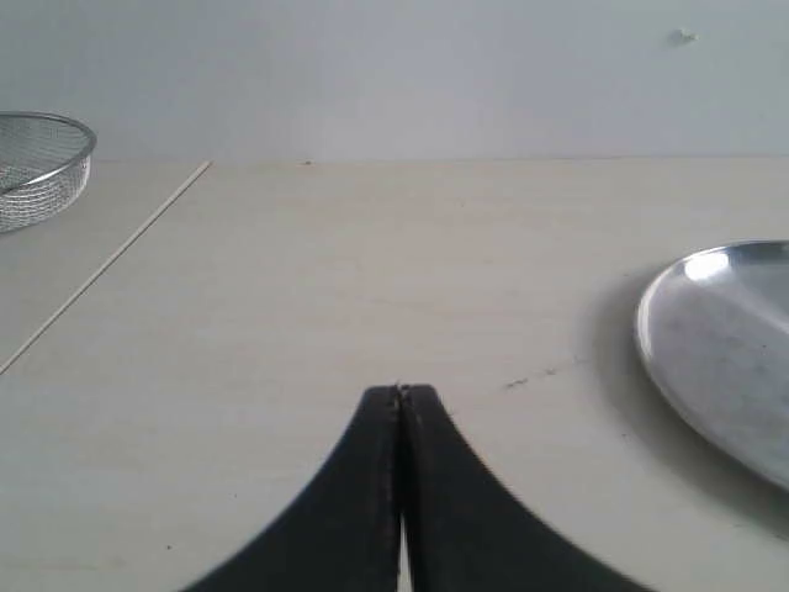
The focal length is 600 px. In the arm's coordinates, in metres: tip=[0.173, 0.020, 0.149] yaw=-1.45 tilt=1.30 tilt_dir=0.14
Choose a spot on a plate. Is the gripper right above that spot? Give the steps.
Plate: pixel (729, 345)
Where the gripper would land: below the picture
Error right in the picture ≈ 0.206 m
Error up in the picture ≈ 0.215 m
Picture right, in the arm's axes = (cos(yaw), sin(yaw)) = (cos(-1.45), sin(-1.45)) = (0.121, -0.993)
Picture up, in the arm's axes = (-sin(yaw), cos(yaw)) = (0.993, 0.121)
Move = error right × picture right + error up × picture up = 0.206 × (0.121, -0.993) + 0.215 × (0.993, 0.121) = (0.238, -0.179) m
New position = tip + move = (0.173, 0.020) + (0.238, -0.179) = (0.411, -0.159) m
Distance to move = √(0.238² + (-0.179)²) = 0.298 m
Lined up (within 0.02 m)? 0.298 ≥ 0.02, so no
